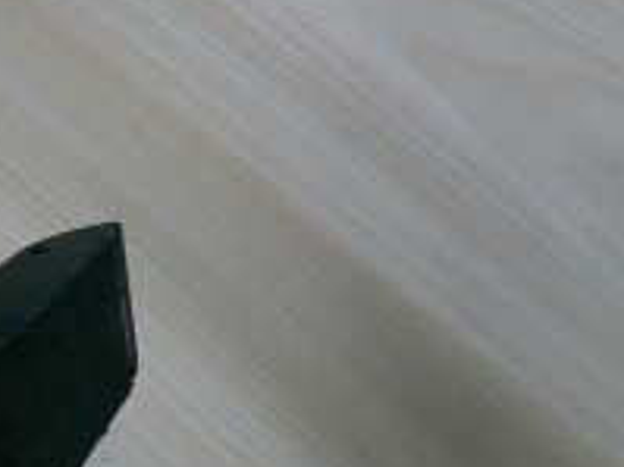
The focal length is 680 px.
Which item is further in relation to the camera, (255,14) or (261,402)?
(255,14)

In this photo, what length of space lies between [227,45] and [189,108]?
0.02 meters

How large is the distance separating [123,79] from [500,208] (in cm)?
10.4

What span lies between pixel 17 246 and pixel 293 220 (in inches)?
2.69

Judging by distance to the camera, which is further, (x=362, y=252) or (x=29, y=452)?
(x=362, y=252)

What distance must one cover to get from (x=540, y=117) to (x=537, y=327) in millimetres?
55

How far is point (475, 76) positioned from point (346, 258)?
0.06 m

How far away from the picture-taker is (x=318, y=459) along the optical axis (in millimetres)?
160

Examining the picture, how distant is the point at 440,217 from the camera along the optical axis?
0.17 metres

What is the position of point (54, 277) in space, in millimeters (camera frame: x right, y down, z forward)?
(-28, 5, 80)

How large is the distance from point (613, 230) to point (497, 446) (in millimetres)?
61

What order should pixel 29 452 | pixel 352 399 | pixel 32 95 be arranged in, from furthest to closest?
1. pixel 32 95
2. pixel 352 399
3. pixel 29 452

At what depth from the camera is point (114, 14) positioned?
19.0cm

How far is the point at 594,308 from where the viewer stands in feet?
0.53

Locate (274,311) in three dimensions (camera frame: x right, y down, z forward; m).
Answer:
(-0.008, 0.019, 0.168)

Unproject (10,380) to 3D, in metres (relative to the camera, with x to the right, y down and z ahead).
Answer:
(-0.029, 0.014, 0.071)

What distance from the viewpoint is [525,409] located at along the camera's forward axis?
158 mm

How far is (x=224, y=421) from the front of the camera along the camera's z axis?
0.538 feet

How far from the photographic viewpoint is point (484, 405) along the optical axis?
159mm

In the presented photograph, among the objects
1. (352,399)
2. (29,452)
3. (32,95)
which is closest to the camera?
(29,452)

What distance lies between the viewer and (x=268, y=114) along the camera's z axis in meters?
0.18

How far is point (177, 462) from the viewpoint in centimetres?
16.3
